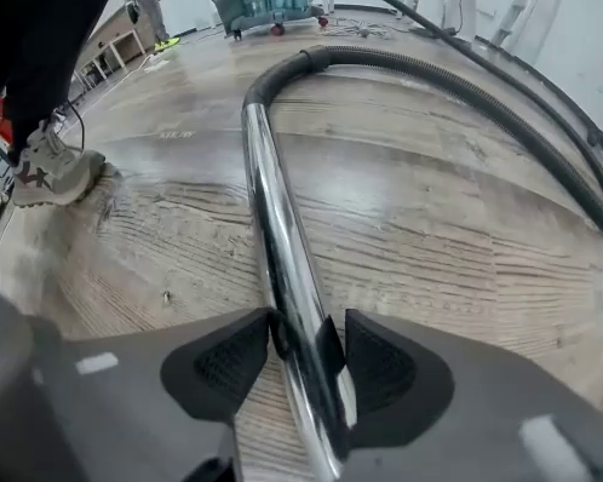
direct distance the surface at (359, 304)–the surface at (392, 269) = 42 millimeters
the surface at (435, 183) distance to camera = 173 millimeters
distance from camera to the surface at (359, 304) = 139 millimeters
